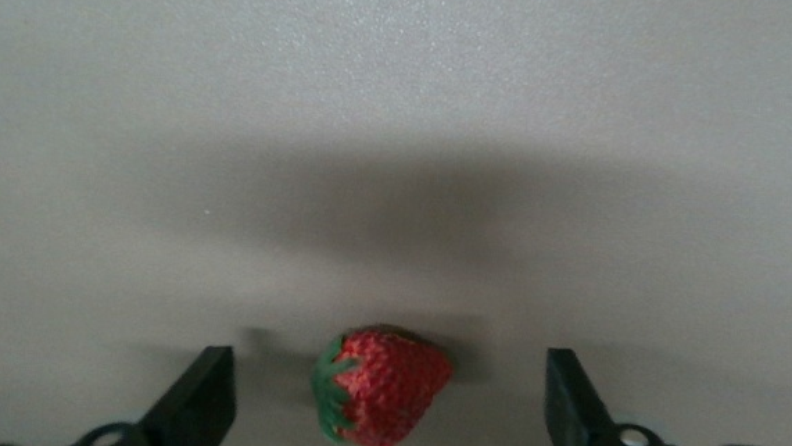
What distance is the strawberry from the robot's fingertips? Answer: That's about 0.9 inches.
